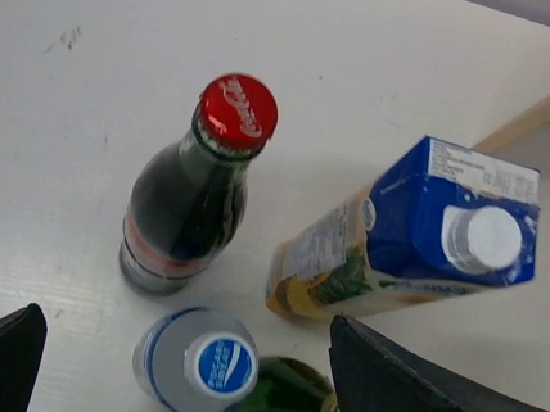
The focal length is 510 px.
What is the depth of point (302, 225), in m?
0.475
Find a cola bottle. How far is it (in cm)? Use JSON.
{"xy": [188, 199], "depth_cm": 22.3}
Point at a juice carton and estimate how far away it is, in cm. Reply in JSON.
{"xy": [445, 227], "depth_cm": 23.9}
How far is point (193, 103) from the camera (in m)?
0.476
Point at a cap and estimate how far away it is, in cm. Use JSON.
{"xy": [237, 105], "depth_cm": 16.6}
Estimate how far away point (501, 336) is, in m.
0.494
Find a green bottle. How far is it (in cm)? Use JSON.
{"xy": [291, 408], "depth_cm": 30.9}
